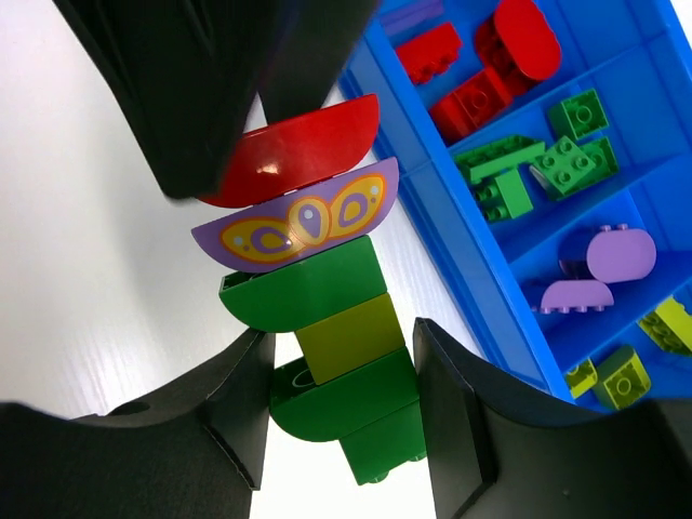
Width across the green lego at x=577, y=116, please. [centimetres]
Roughly 4.1 centimetres
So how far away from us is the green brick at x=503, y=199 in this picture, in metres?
Roughly 0.296 metres
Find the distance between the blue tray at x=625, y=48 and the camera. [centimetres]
Roughly 29.9 centimetres
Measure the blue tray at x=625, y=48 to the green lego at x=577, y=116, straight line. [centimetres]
Roughly 5.3 centimetres
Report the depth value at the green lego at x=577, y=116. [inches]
Roughly 13.1 inches
